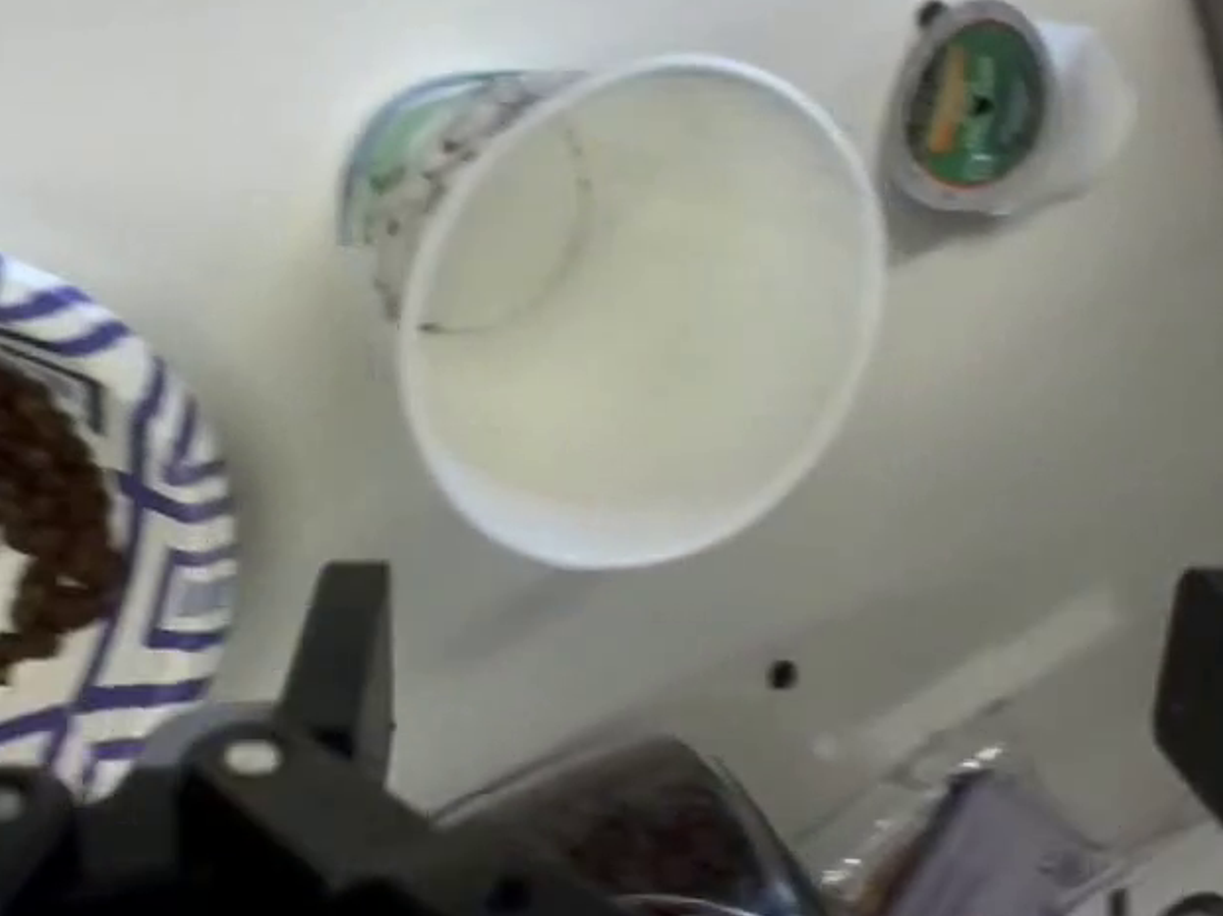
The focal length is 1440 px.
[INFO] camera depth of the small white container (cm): 33.9
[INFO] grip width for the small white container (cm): 5.4
